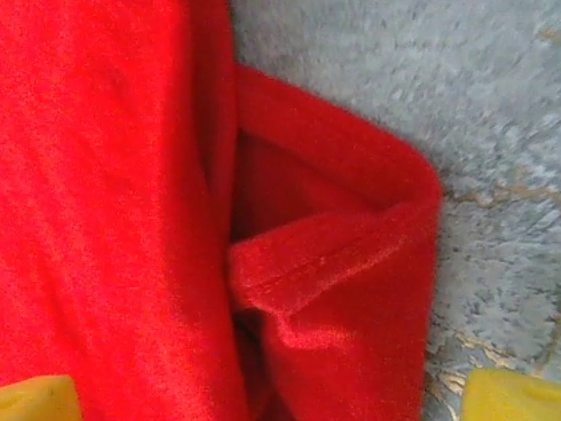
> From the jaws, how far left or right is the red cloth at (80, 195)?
left 1.9 inches
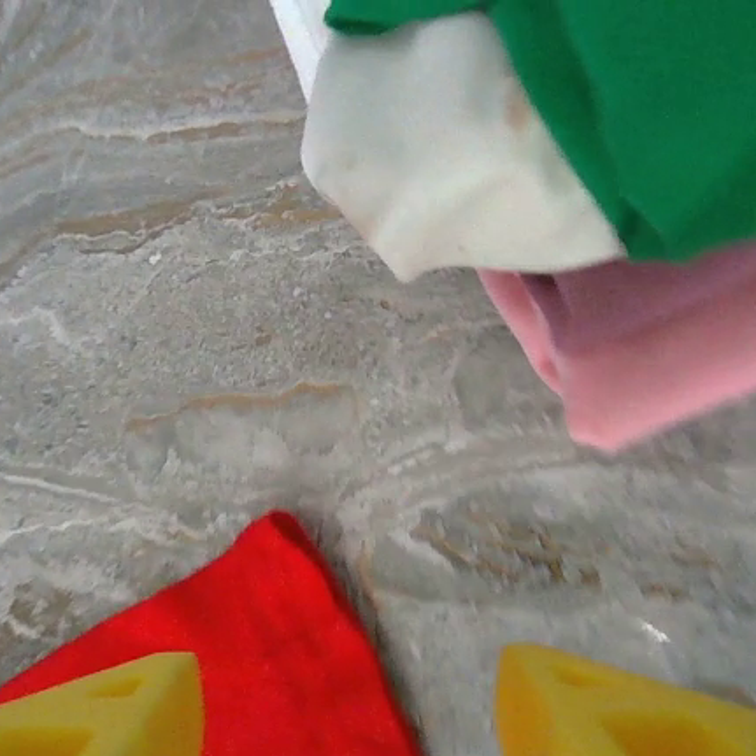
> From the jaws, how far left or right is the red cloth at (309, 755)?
left 0.3 inches
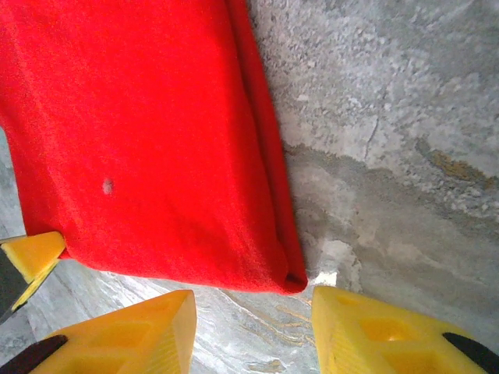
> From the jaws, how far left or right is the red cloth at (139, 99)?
left 1.9 inches
